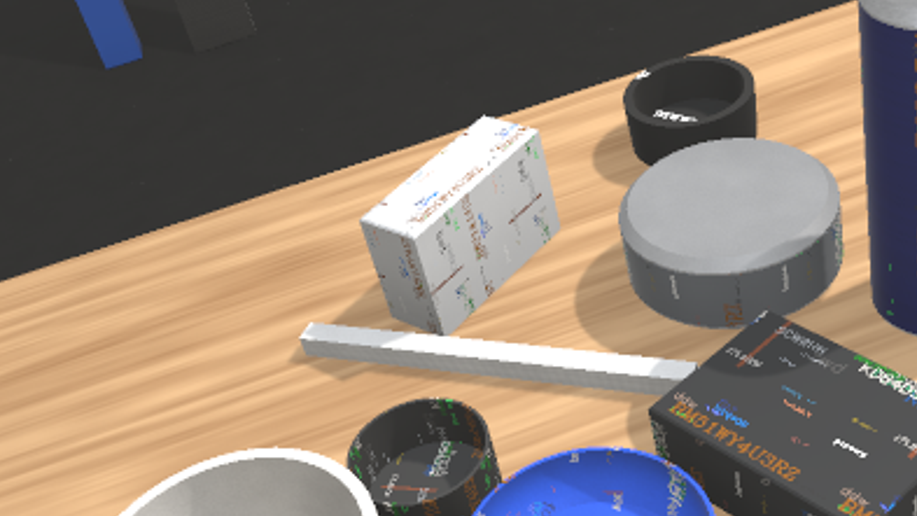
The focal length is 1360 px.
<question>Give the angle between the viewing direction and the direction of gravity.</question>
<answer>roughly 54°</answer>
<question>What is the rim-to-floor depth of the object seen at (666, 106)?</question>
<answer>roughly 20 millimeters</answer>
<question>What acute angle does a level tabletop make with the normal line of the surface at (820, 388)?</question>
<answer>roughly 90°</answer>
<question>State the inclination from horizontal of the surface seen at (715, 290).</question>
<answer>roughly 90°</answer>
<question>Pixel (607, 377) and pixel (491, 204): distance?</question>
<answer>roughly 91 millimeters</answer>
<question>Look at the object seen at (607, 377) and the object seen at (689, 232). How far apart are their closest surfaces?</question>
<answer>roughly 24 millimeters</answer>
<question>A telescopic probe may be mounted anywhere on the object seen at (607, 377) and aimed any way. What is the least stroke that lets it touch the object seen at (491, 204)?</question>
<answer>roughly 7 millimeters</answer>
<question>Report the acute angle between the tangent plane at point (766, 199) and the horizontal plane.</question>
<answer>roughly 0°</answer>
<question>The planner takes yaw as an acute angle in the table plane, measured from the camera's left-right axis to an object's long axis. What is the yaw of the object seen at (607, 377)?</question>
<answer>roughly 23°</answer>
